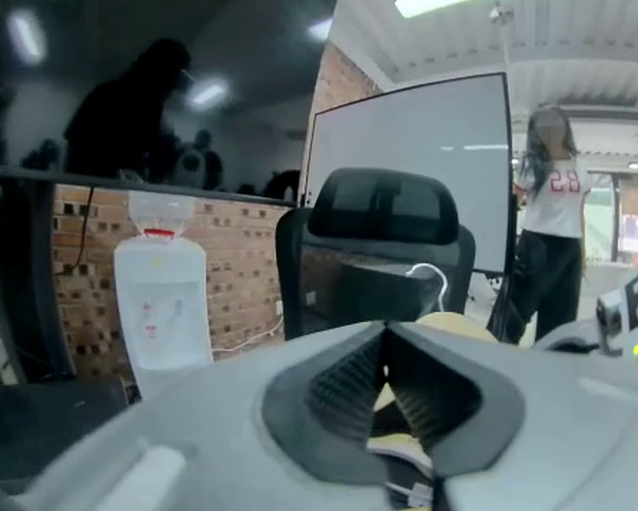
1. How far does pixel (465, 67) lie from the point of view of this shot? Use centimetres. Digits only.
128.9
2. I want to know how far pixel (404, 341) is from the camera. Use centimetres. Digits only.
9.1
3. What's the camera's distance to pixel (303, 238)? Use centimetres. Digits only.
47.8
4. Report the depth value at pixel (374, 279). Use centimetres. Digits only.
47.5
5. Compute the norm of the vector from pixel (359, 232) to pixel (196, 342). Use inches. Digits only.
26.4
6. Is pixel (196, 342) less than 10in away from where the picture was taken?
No.
